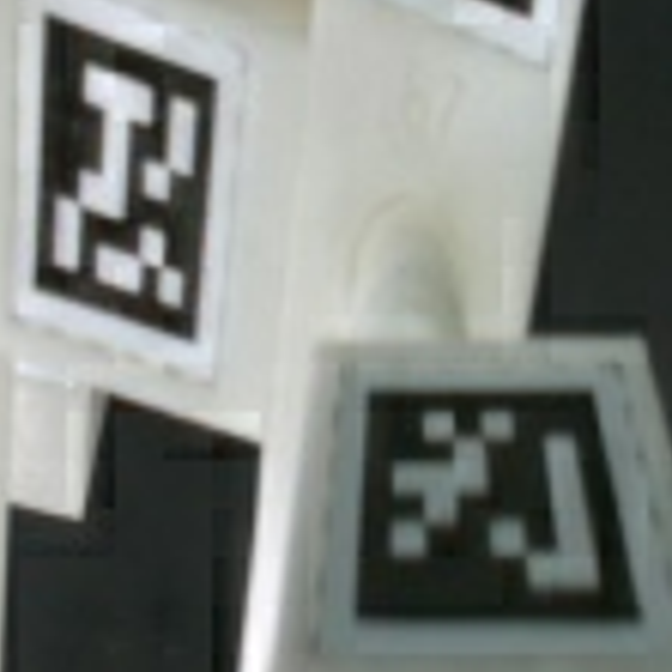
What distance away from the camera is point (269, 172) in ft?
0.392

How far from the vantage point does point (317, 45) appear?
0.115 m

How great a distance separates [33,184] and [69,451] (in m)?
0.098

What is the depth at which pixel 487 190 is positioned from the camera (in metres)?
0.117

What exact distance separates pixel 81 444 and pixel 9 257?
0.094 m

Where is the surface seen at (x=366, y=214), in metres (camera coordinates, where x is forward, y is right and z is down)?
(0.119, 0.004, -0.009)

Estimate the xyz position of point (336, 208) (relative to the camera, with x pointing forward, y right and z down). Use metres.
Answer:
(0.119, 0.000, -0.009)

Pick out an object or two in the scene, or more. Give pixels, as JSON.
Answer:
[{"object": "held cube", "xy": [487, 638]}]

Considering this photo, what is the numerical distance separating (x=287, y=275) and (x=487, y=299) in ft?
0.084

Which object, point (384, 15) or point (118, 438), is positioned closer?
point (384, 15)

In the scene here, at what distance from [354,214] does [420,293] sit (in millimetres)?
12

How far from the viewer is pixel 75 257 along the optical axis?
123 millimetres

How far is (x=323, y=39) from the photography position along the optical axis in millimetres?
114

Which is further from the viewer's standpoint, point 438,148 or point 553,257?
point 553,257

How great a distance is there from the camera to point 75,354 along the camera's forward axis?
0.126 metres

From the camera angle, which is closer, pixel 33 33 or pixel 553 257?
pixel 33 33

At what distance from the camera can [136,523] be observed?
0.814 feet

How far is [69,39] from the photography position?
117 mm
